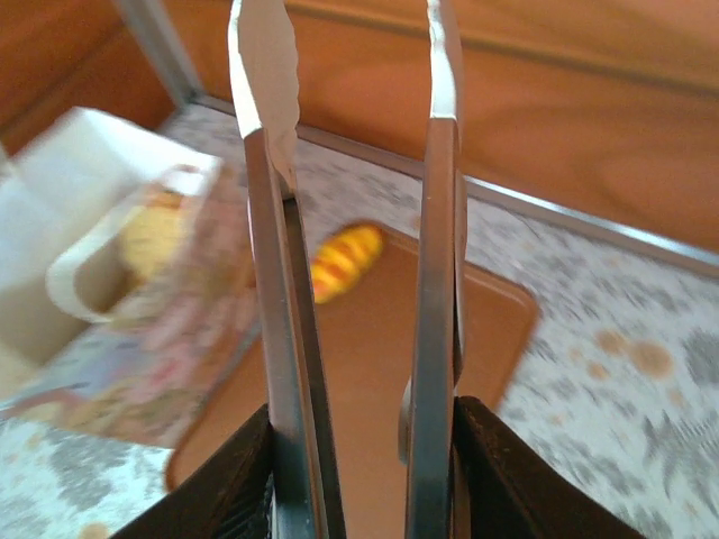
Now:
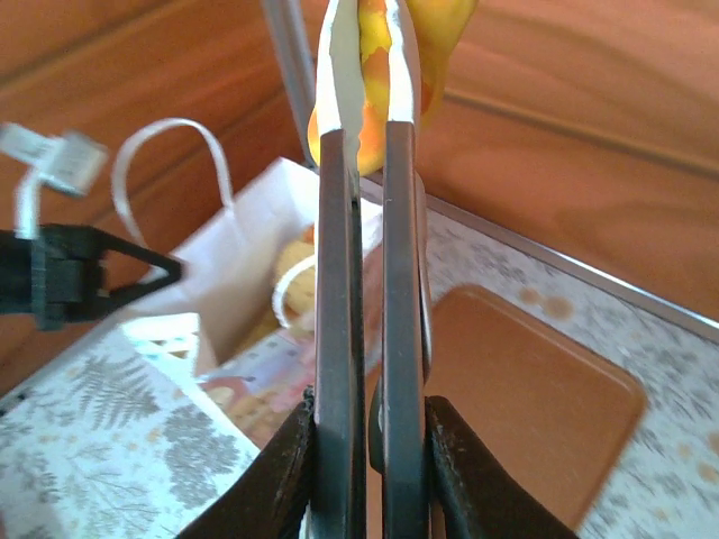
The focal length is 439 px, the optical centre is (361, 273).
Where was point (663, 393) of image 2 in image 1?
[554, 301]
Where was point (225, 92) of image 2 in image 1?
[46, 34]
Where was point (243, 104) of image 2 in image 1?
[76, 48]
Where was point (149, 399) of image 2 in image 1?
hidden
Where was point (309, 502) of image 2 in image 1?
on the gripper
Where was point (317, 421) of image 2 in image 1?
on the gripper
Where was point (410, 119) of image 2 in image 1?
moved
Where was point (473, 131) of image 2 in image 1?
[339, 49]
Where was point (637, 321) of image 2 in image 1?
[528, 232]
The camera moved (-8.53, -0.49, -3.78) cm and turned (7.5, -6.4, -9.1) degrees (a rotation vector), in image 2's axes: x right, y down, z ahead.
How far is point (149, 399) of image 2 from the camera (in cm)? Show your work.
In image 1: hidden, so can't triangulate
Depth by eye ≈ 58.5 cm
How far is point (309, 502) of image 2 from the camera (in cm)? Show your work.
In image 1: it moves with the camera, so can't triangulate
Depth by eye ≈ 7.6 cm
